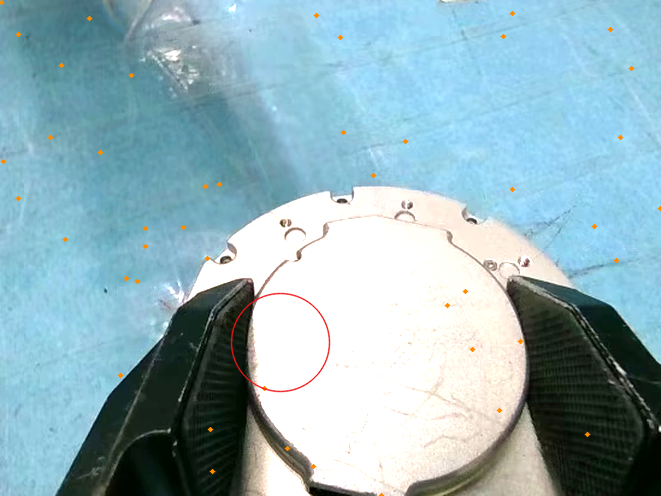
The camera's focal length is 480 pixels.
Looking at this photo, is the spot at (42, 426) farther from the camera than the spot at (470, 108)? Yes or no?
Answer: No
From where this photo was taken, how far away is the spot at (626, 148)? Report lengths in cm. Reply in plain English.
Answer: The camera is separated from the spot at (626, 148) by 17.3 cm.
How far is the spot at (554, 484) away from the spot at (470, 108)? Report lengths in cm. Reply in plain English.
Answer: Between the spot at (554, 484) and the spot at (470, 108), the distance is 13.7 cm.
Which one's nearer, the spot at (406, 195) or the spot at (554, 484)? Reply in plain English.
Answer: Looking at the spot at (406, 195) and the spot at (554, 484), the camera sits closer to the spot at (554, 484).
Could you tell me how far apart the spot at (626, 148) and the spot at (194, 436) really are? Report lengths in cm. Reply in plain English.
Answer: The 3D distance between the spot at (626, 148) and the spot at (194, 436) comes to 17.8 cm.
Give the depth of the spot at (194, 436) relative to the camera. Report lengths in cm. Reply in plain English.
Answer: The photo places the spot at (194, 436) at a depth of 6.4 cm.
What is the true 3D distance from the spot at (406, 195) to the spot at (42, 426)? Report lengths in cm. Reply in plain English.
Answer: In the real scene, the spot at (406, 195) and the spot at (42, 426) are separated by 11.5 cm, point to point.
